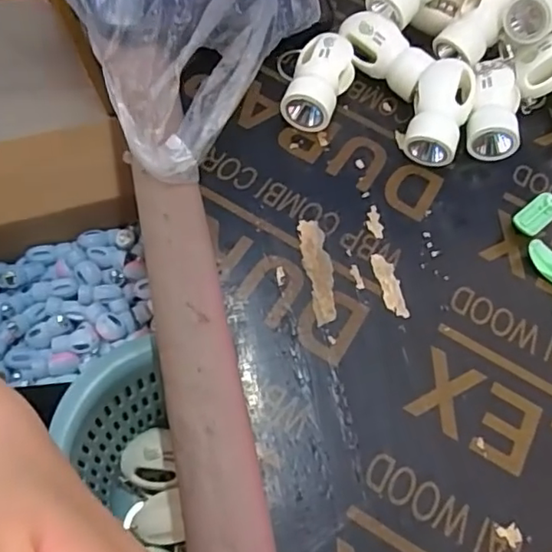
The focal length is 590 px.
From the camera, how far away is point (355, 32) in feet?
1.160

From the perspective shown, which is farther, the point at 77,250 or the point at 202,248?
the point at 77,250

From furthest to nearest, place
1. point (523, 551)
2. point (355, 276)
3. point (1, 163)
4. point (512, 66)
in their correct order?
point (1, 163) → point (512, 66) → point (355, 276) → point (523, 551)

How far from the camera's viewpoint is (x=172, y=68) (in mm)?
318

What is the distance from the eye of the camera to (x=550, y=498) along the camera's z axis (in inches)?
10.41

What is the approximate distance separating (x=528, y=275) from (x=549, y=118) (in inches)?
4.81

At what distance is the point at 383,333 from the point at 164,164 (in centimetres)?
14.0

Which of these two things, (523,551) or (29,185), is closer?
(523,551)

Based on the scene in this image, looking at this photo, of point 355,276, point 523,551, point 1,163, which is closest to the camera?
point 523,551

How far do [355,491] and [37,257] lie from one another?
82.8cm

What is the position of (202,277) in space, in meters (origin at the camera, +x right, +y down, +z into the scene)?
(-0.035, 0.000, 0.287)

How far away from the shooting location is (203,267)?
289 mm

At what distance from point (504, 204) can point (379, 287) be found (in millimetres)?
97

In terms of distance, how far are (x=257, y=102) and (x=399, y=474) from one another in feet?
0.731

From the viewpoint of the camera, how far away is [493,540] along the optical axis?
0.842ft

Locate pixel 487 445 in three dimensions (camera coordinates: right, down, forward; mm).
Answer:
(98, 78, 273)

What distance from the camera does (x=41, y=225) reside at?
950mm

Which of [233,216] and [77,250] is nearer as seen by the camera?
[233,216]

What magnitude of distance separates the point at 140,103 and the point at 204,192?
0.062 meters

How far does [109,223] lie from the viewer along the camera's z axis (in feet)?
3.273

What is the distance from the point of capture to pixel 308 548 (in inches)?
9.92

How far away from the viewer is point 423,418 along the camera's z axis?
278mm

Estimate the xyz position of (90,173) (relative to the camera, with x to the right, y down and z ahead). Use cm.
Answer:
(-29.5, -16.5, 94.8)
